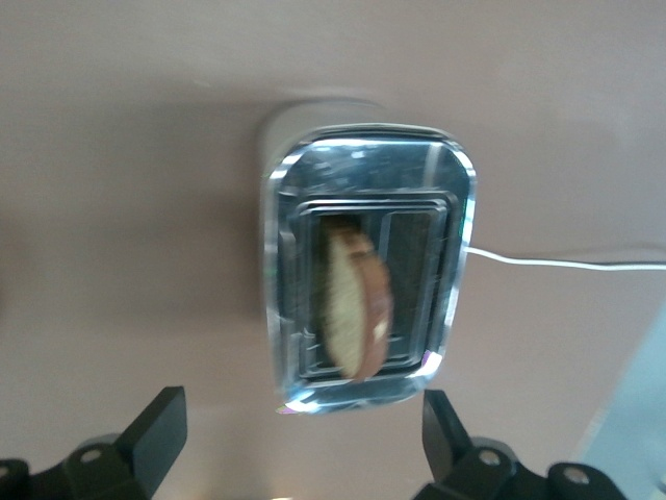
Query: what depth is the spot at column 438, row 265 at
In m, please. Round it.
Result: about 0.32m
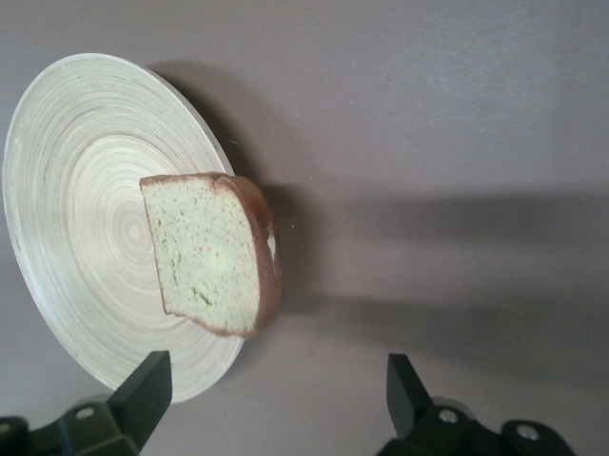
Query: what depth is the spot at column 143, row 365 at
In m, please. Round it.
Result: about 0.14m
